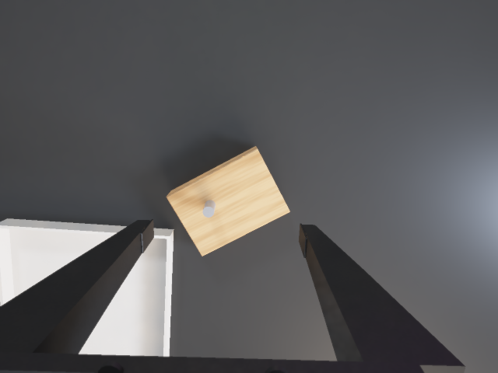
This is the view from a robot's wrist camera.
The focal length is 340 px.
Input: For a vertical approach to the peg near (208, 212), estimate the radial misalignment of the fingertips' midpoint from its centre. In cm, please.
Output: 1.1 centimeters
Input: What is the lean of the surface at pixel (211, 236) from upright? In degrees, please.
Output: 90°
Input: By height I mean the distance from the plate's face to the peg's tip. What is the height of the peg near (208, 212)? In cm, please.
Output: 1.4 centimeters
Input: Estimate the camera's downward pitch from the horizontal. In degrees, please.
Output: 77°
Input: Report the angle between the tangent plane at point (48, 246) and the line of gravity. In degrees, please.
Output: 90°
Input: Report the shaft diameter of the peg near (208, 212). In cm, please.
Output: 0.7 centimeters
